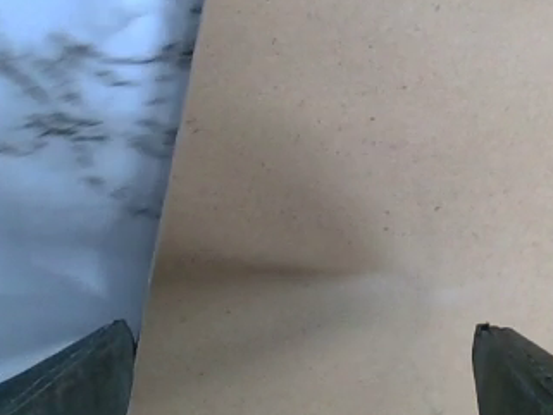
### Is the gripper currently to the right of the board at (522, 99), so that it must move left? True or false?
false

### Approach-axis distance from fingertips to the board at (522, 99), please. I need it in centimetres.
About 6.4 cm, forward only.

